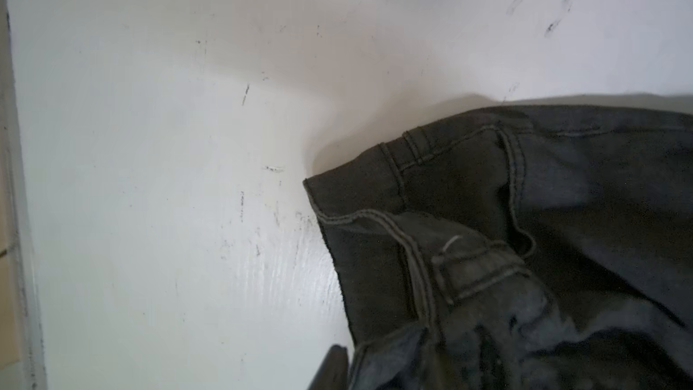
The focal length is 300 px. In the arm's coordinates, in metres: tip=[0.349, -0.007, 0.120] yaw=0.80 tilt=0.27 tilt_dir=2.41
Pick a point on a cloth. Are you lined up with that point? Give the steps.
Cloth: pixel (575, 257)
Spot straight below the gripper: (387, 239)
Error right in the picture ≈ 0.105 m
Error up in the picture ≈ 0.002 m
Picture right, in the arm's axes = (cos(yaw), sin(yaw)) = (cos(0.80), sin(0.80)) = (0.697, 0.717)
Picture up, in the arm's axes = (-sin(yaw), cos(yaw)) = (-0.717, 0.697)
Move = error right · picture right + error up · picture up = 0.105 · (0.697, 0.717) + 0.002 · (-0.717, 0.697) = (0.072, 0.077) m
Target = tip + move = (0.349, -0.007) + (0.072, 0.077) = (0.421, 0.070) m
Distance to move = √(0.072² + 0.077²) = 0.105 m
Lined up (within 0.02 m)? 0.105 ≥ 0.02, so no
